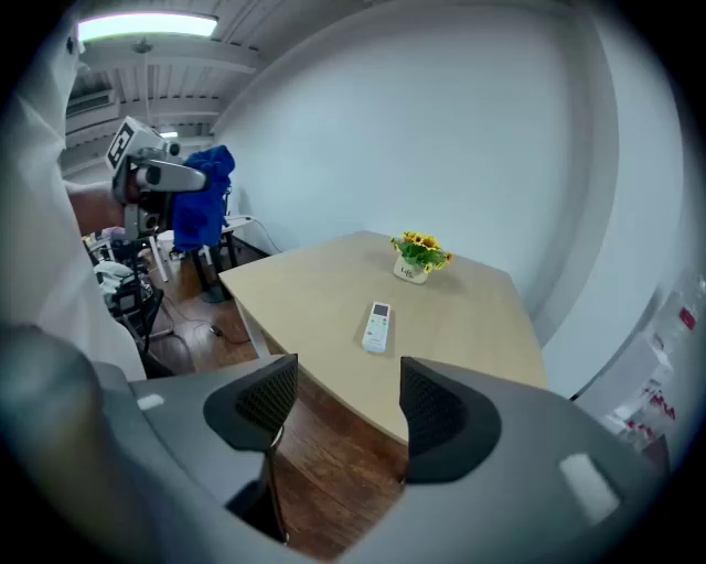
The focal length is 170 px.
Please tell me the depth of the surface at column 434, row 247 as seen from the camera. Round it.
around 51 cm
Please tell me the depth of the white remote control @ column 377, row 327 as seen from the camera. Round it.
around 34 cm
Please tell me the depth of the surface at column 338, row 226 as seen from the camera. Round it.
around 134 cm
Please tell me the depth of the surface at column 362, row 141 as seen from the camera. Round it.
around 97 cm
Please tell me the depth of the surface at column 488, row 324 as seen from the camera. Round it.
around 39 cm
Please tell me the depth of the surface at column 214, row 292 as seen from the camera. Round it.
around 139 cm
